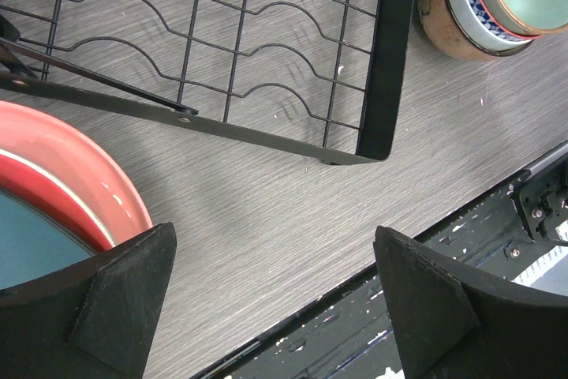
axial distance tip to the reddish plate at (2, 124):
80 millimeters.
sideways move to the reddish plate at (2, 124):
Left 164 millimeters.
